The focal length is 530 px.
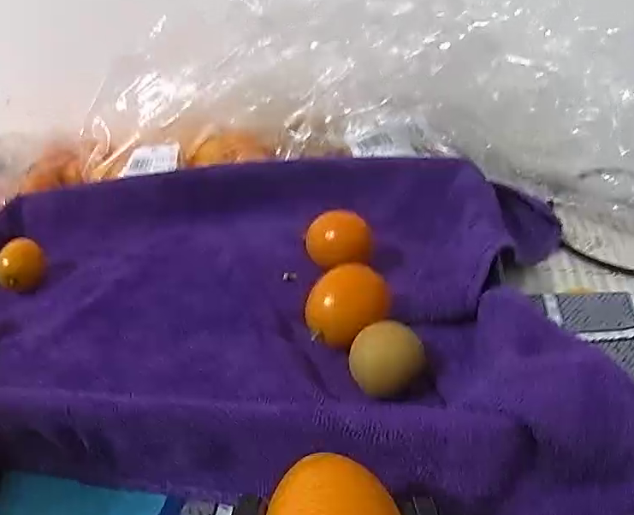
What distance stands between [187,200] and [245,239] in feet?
0.185

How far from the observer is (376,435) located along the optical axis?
0.437 ft

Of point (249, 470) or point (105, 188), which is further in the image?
point (105, 188)

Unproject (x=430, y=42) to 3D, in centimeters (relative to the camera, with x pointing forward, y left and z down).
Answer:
(35.6, -7.9, -16.0)

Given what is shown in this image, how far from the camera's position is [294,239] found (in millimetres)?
295

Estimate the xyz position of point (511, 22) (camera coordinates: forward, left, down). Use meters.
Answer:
(0.323, -0.128, -0.169)

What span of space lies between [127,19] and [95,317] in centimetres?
32.7

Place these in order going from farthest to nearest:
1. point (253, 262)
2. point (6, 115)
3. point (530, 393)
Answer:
point (6, 115), point (253, 262), point (530, 393)

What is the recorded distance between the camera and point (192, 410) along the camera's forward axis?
0.479 ft

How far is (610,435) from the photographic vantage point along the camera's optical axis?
0.129m

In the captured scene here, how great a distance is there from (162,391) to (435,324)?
0.375 feet

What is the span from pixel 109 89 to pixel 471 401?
403 millimetres

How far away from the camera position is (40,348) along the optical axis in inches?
9.34

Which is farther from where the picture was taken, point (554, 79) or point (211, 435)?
point (554, 79)

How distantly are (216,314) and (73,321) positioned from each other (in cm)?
8.1

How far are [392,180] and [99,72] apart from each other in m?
0.339

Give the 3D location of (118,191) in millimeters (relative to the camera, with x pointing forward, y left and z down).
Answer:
(341, 133, -50)

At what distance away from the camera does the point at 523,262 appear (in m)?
0.264

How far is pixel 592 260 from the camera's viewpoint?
26.0cm

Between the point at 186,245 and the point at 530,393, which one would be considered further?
the point at 186,245

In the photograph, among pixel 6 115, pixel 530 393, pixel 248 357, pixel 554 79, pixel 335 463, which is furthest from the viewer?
pixel 6 115

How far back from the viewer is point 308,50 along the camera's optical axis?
1.303 feet

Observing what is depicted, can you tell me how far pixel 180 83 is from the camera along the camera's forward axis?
414 millimetres
